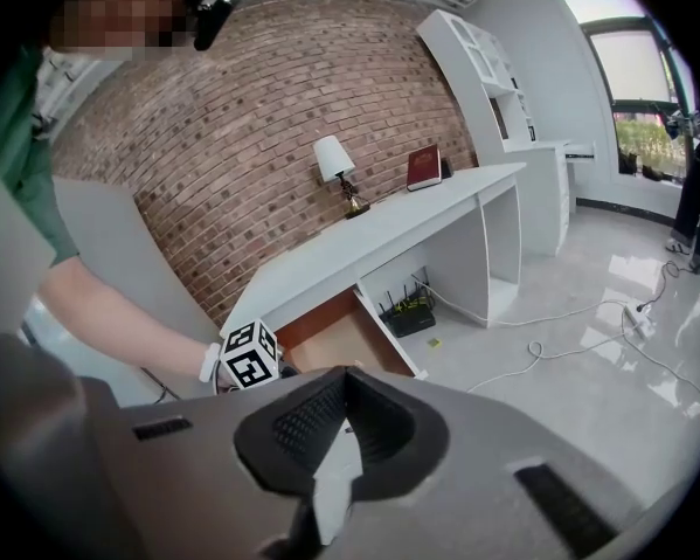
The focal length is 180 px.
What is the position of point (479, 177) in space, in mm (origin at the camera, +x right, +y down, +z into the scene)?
(480, -380, 511)

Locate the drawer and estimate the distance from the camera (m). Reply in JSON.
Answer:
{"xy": [344, 338], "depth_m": 0.516}

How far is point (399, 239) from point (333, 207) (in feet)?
1.844

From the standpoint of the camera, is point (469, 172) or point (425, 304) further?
point (425, 304)

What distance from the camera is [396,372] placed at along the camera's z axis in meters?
0.420

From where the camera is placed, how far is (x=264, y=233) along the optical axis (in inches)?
32.12

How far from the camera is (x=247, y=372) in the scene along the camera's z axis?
0.213 m

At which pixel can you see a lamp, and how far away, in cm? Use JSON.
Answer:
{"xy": [334, 165], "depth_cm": 67.5}

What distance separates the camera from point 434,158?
647mm

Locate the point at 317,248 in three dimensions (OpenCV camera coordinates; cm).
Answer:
(-11.4, -11.0, 60.0)

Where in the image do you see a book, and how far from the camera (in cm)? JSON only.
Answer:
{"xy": [425, 167], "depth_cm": 67.3}

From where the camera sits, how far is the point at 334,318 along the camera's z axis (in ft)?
1.800

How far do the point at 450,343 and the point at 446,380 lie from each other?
20.9 cm

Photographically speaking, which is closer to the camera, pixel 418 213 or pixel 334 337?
pixel 418 213

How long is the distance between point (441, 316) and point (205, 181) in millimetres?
1467

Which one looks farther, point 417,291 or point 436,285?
point 417,291

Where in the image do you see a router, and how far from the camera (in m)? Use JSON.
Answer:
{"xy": [413, 315], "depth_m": 1.044}

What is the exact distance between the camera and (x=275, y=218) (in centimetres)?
81.0

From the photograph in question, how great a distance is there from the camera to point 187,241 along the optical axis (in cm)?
68.6

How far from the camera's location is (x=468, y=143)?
40.03 inches

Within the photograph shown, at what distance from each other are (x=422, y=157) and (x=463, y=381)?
103.8 cm
